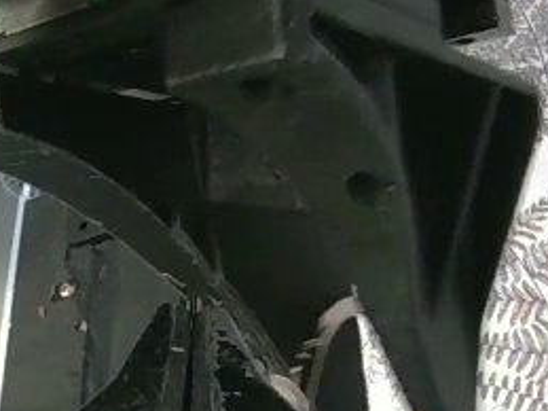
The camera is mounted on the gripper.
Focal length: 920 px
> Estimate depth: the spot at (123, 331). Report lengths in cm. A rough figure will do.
50 centimeters
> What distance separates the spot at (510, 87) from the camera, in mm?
187 millimeters
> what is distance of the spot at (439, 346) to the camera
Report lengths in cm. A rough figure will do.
18 centimeters
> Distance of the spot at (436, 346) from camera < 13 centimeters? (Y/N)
N
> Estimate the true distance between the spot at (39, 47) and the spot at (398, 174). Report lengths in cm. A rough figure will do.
6 centimeters
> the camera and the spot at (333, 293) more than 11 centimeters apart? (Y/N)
Y
